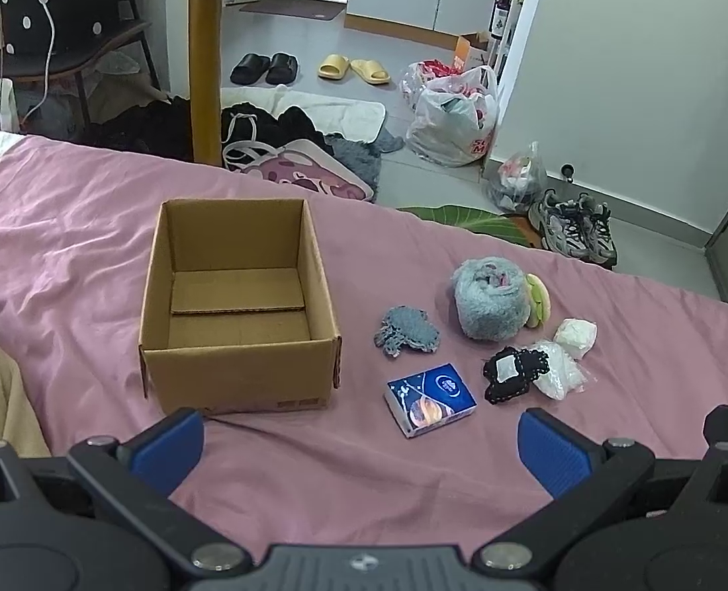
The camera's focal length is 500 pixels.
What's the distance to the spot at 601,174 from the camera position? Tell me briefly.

53.7 in, roughly.

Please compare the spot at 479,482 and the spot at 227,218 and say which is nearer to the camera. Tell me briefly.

The spot at 479,482 is nearer.

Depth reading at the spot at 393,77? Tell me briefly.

It's 73.4 in away.

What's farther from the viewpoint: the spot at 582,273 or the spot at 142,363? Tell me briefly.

Looks like the spot at 582,273.

